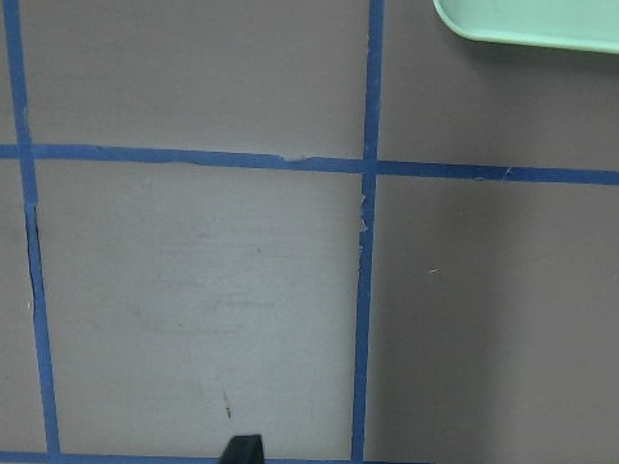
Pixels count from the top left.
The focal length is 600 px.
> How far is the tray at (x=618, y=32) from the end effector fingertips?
361 millimetres
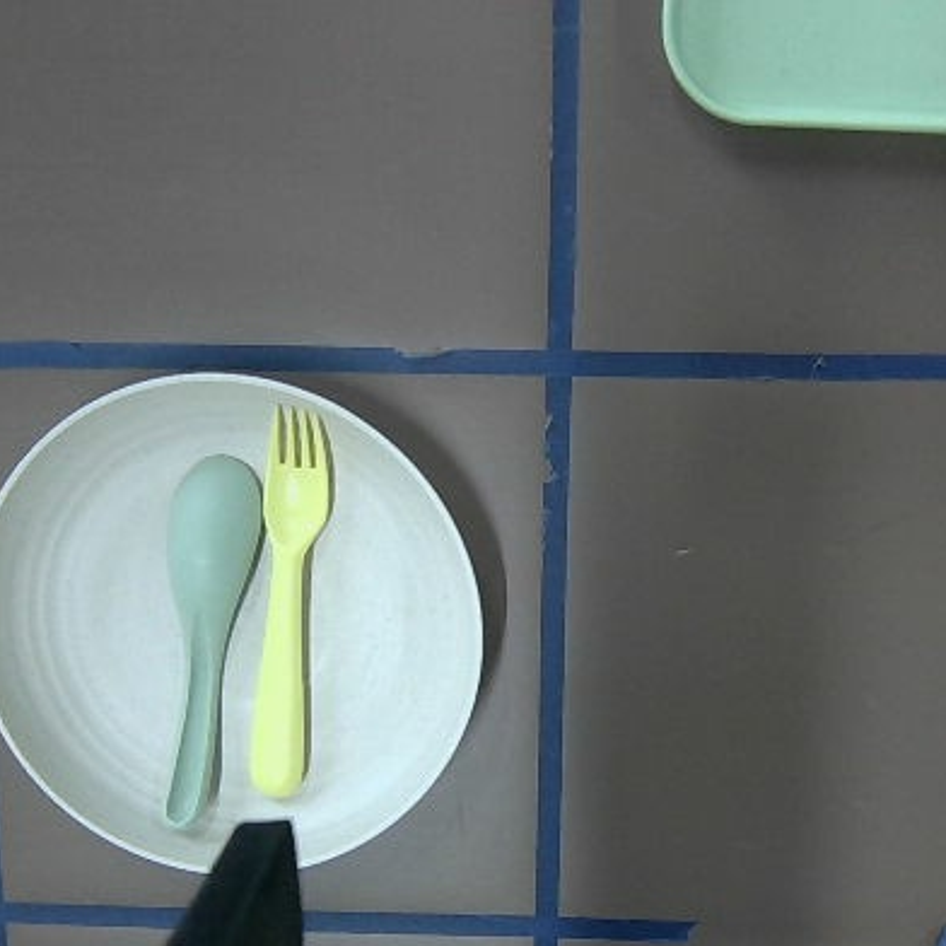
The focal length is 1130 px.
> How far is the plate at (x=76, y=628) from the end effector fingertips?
358 millimetres
